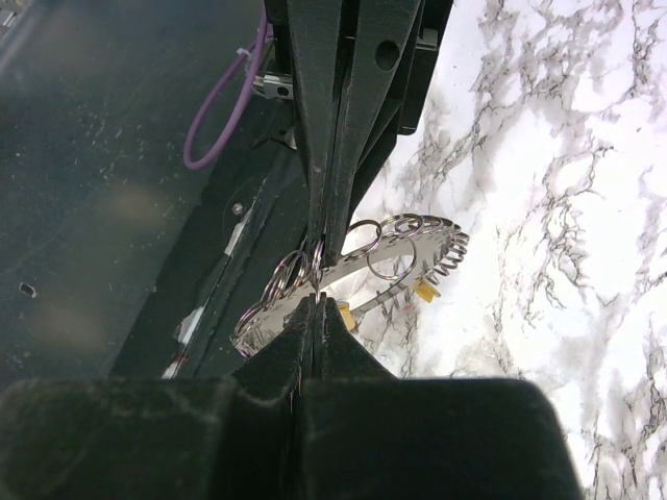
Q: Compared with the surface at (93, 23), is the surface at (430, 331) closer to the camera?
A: Yep.
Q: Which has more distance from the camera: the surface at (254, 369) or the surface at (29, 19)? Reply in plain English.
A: Seen from the camera, of the surface at (29, 19) and the surface at (254, 369) the further one is the surface at (29, 19).
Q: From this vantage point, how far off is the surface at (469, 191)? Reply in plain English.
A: From where the picture was taken, the surface at (469, 191) is about 40.4 centimeters away.
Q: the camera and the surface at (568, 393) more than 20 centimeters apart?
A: Yep.
